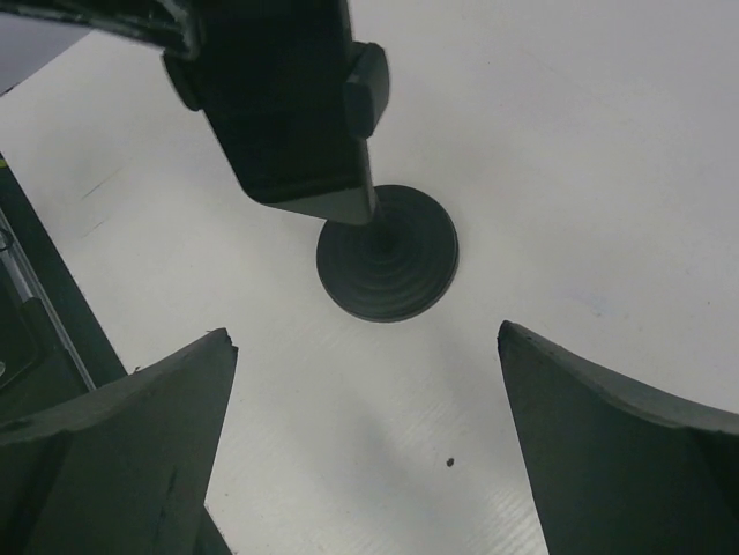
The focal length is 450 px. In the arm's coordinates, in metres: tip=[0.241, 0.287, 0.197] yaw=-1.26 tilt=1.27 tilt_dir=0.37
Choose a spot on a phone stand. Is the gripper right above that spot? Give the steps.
Phone stand: at (389, 272)
Going straight down, the gripper lands at: (415, 404)
Offset right in the image ≈ -0.014 m
Offset up in the image ≈ 0.096 m
Image right, in the arm's axes = (cos(yaw), sin(yaw)) = (cos(-1.26), sin(-1.26)) = (0.306, -0.952)
Image up, in the arm's axes = (-sin(yaw), cos(yaw)) = (0.952, 0.306)
Move = offset right * image right + offset up * image up = -0.014 * (0.306, -0.952) + 0.096 * (0.952, 0.306) = (0.087, 0.043) m
Goal = tip + move = (0.241, 0.287) + (0.087, 0.043) = (0.328, 0.330) m
Length of the move = sqrt(0.087^2 + 0.043^2) = 0.097 m
Lined up (within 0.02 m)? 0.097 >= 0.02, so no
